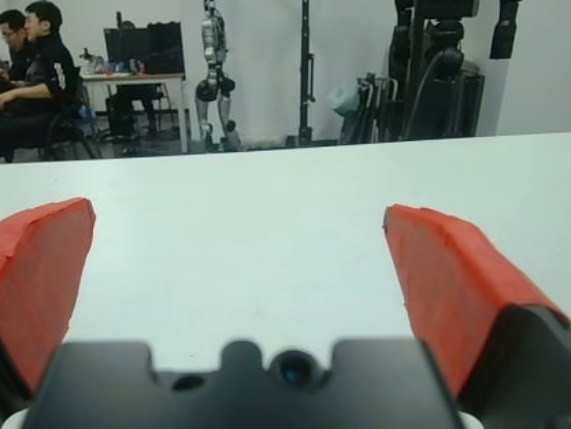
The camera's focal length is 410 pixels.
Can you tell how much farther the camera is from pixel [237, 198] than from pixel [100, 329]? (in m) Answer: 0.252 m
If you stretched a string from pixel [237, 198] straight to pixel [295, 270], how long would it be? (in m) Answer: 0.196 m
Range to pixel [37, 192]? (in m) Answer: 0.512 m
